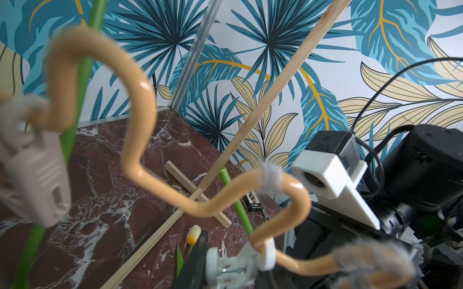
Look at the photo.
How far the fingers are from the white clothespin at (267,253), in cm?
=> Something like 2.8 cm.
